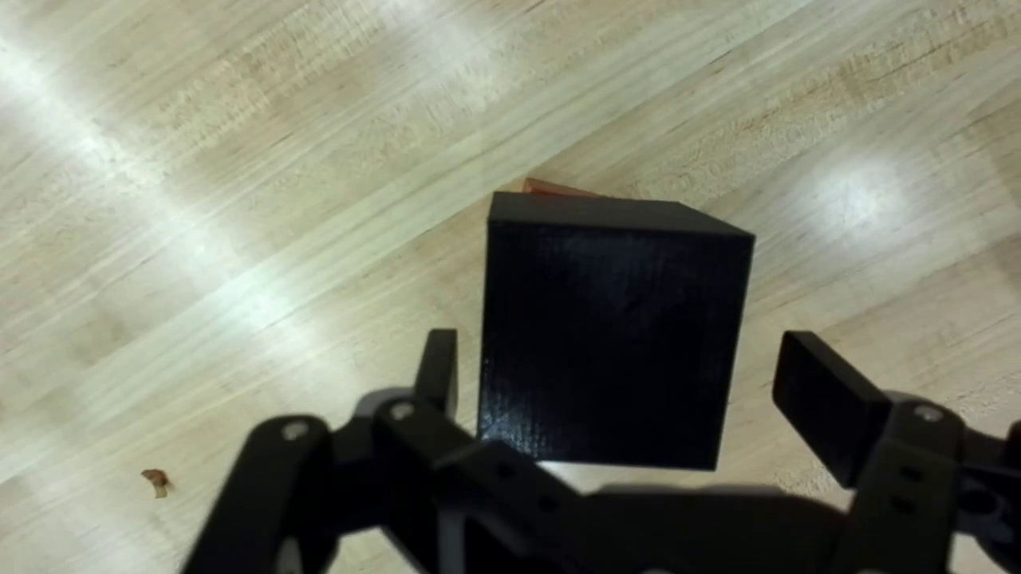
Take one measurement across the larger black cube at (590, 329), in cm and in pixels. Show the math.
Physical span ≈ 6.5 cm
Edges: (483, 323), (737, 339)
Apparent span = √((737 − 483)² + (339 − 323)²) = 255 px
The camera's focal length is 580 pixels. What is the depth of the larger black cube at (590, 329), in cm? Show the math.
Depth = focal length × physical span / apparent span = 580 × 6.5 / 255 = 14.8 cm
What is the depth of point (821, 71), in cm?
24.4
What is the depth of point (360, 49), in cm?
24.6
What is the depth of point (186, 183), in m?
0.262
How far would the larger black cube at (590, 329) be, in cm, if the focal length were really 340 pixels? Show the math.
Depth = focal length × physical span / apparent span = 340 × 6.5 / 255 = 8.7 cm
